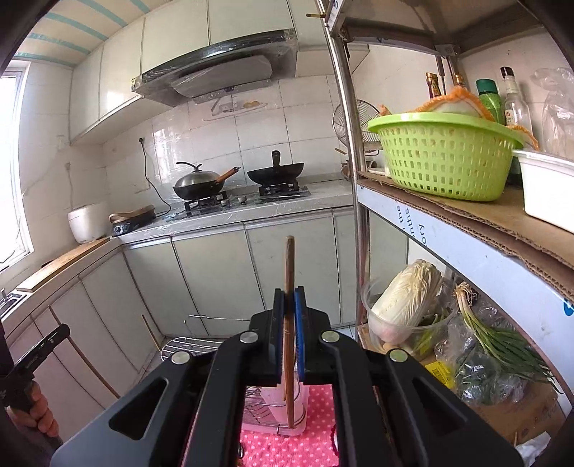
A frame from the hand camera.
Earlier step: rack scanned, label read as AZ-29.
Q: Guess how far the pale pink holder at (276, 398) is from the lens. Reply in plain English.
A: Depth: 269 mm.
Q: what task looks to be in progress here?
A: It looks like thin wooden sticks are being handled with grippers near a pink rack, probably to put them away.
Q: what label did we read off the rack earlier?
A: The rack's label was read as AZ-29.
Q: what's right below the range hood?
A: Two dark pans are on the stove burners below the range hood.
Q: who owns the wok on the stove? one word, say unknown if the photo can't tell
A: Unknown
